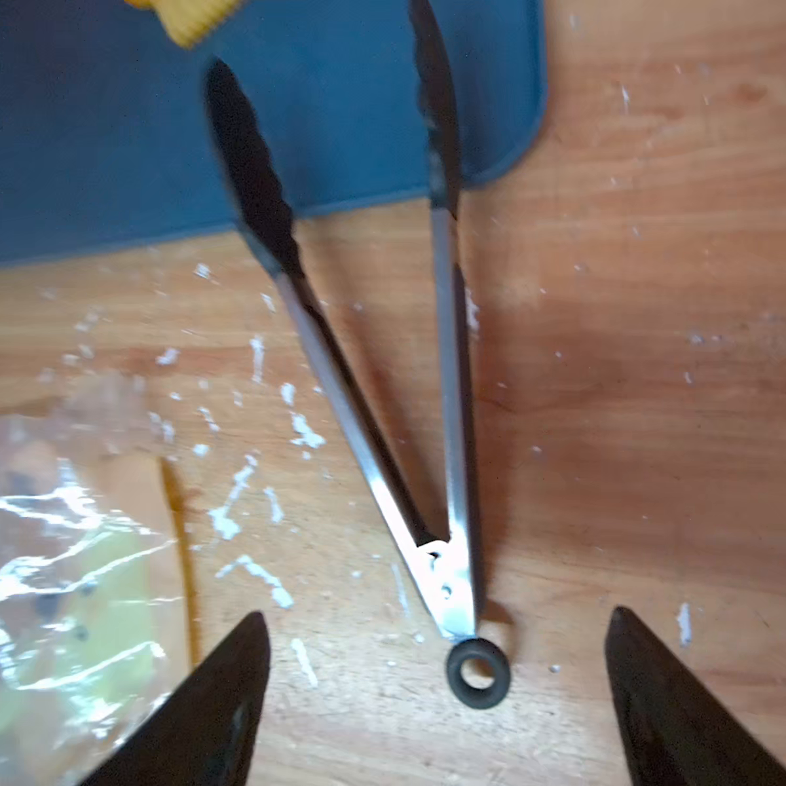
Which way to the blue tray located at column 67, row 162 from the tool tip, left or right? left
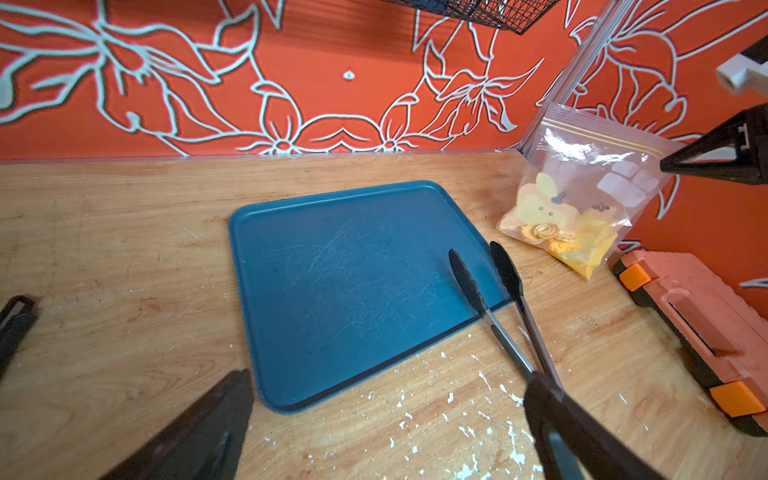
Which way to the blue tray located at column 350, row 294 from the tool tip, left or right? left
